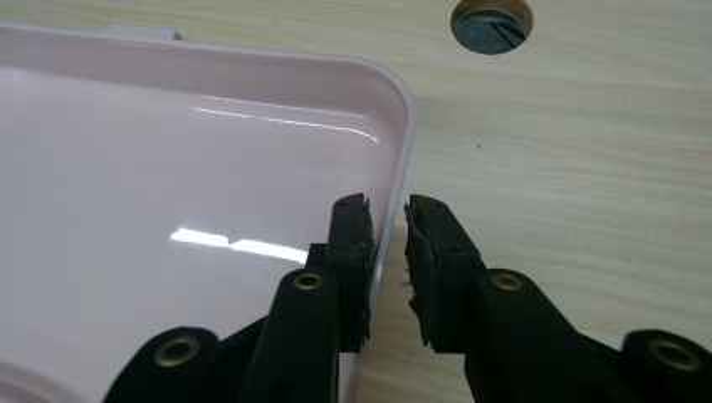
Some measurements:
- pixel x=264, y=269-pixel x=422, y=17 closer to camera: pixel x=264, y=269
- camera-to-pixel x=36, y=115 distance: 221 millimeters
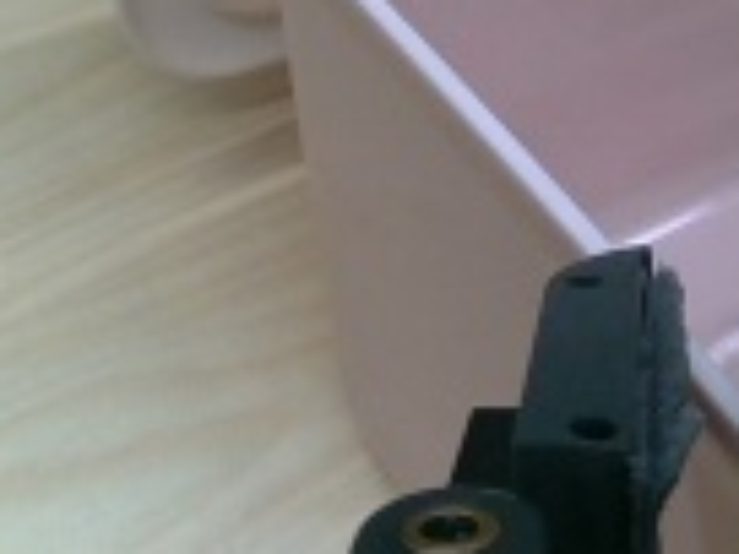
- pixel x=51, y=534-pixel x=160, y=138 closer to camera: pixel x=51, y=534
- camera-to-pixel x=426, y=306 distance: 174 millimeters
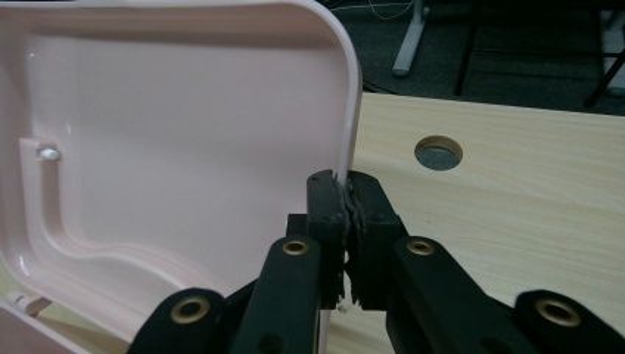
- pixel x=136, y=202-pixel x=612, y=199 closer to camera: pixel x=136, y=202
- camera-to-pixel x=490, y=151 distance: 335 millimeters
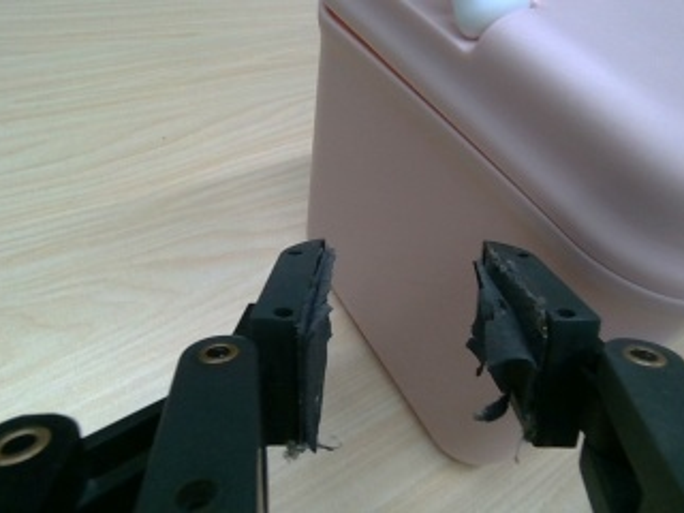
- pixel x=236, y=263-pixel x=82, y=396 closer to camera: pixel x=82, y=396
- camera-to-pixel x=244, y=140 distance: 308 millimeters
